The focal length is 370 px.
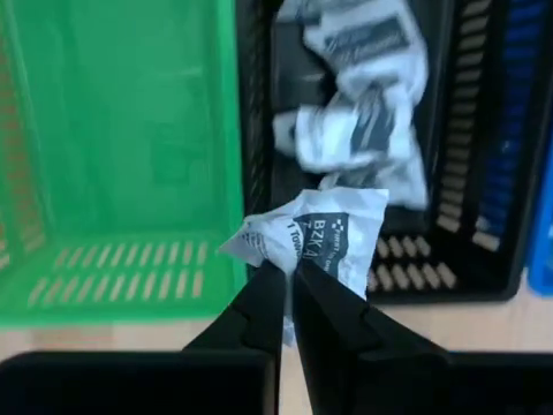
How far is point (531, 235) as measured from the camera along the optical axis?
0.501 feet

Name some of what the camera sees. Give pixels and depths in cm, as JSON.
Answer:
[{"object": "black bin", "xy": [477, 137], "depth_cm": 16.9}, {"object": "green bin", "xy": [97, 150], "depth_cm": 17.6}]

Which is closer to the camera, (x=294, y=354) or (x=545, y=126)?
(x=545, y=126)

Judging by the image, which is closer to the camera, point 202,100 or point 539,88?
point 539,88

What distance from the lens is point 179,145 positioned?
18.0 centimetres

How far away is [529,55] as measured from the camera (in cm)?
14.4

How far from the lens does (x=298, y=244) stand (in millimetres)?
108

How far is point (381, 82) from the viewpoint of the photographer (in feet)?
0.535

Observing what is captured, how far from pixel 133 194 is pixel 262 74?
0.087 metres

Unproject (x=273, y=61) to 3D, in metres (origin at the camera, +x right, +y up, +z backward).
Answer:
(-0.002, 0.067, -0.172)

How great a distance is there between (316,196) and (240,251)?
28mm

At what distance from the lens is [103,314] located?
141mm

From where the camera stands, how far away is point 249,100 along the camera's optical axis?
134mm

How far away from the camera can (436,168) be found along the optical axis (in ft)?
0.633

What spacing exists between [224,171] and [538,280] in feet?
0.436

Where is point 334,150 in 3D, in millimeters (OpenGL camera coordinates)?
(24, 23, -156)

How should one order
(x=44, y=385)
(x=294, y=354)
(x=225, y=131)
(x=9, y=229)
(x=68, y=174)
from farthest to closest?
(x=294, y=354)
(x=68, y=174)
(x=9, y=229)
(x=225, y=131)
(x=44, y=385)

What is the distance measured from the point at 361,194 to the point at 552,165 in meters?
0.081
